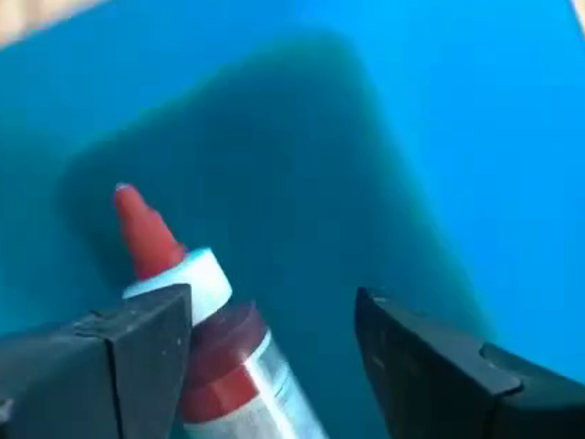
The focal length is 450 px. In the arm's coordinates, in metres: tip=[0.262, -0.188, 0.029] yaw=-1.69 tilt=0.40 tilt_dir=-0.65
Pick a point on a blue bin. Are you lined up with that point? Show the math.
Blue bin: at (354, 120)
Going straight down, the gripper lands at: (248, 282)
Offset right in the image ≈ 0.033 m
Offset up in the image ≈ 0.051 m
Image right, in the arm's axes = (cos(yaw), sin(yaw)) = (cos(-1.69), sin(-1.69)) = (-0.119, -0.993)
Image up, in the arm's axes = (-sin(yaw), cos(yaw)) = (0.993, -0.119)
Move = offset right * image right + offset up * image up = 0.033 * (-0.119, -0.993) + 0.051 * (0.993, -0.119) = (0.047, -0.039) m
New position = tip + move = (0.262, -0.188) + (0.047, -0.039) = (0.309, -0.227) m
Length of the move = sqrt(0.047^2 + (-0.039)^2) = 0.061 m
Lined up (within 0.02 m)? 0.061 >= 0.02, so no
